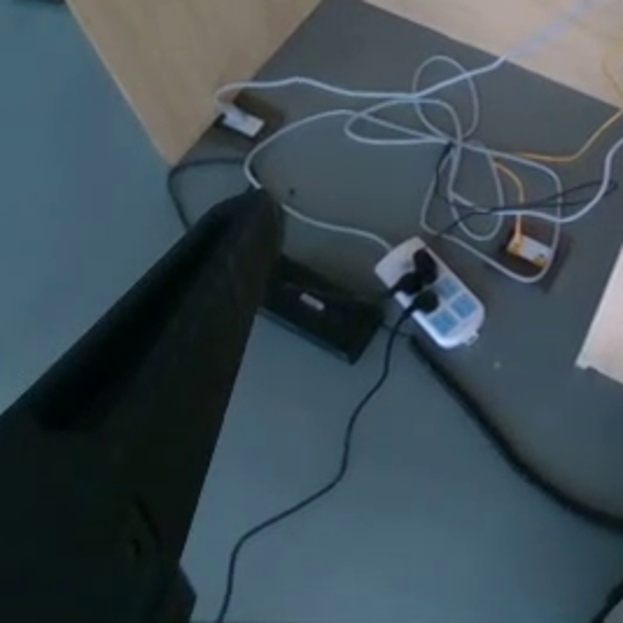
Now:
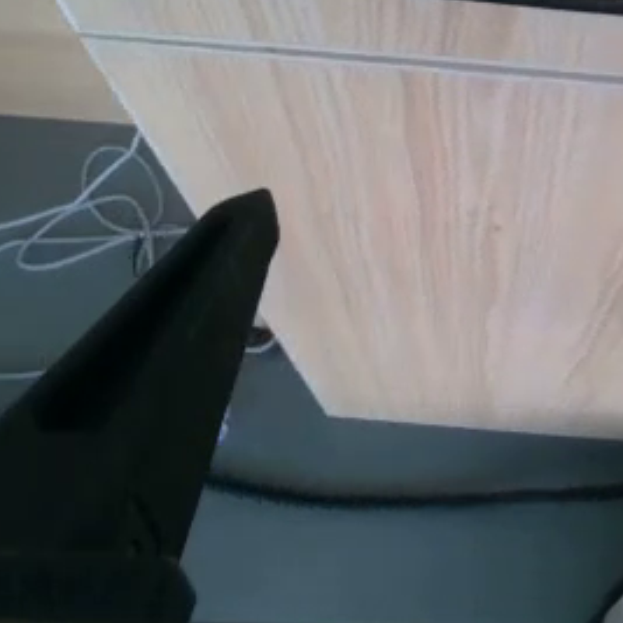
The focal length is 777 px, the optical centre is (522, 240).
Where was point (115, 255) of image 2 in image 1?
[424, 151]
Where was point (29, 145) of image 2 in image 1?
[382, 34]
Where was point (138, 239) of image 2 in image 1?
[450, 144]
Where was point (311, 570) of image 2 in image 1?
[520, 492]
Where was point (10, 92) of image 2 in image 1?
out of view
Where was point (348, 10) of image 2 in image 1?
out of view
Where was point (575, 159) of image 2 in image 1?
out of view
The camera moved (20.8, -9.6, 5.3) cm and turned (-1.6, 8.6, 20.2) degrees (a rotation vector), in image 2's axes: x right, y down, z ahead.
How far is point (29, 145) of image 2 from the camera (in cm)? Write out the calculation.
Match in image 1: (382, 34)
Lens distortion: small
Corrected for the turn = (382, 34) rotated by (1.6, -8.6, -20.2) degrees = (187, 86)
Parallax in x = 187 - 29 = 158 px
Pixels from centre = 187 - 522 = -335 px
Depth = (focal length · move right - pixels from centre · move ahead) / parallax = (777 · 20.8 - (-335) · 5.3) / 158 = (16161.6 - (-1775.5)) / 158 = 17937.1 / 158 = 113.5 cm
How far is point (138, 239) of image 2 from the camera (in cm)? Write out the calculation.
Match in image 1: (450, 144)
Lens distortion: small
Corrected for the turn = (450, 144) rotated by (1.6, -8.6, -20.2) degrees = (298, 172)
Parallax in x = 298 - 138 = 160 px
Pixels from centre = 298 - 522 = -224 px
Depth = (focal length · move right - pixels from centre · move ahead) / parallax = (777 · 20.8 - (-224) · 5.3) / 160 = (16161.6 - (-1187.2)) / 160 = 17348.8 / 160 = 108.4 cm
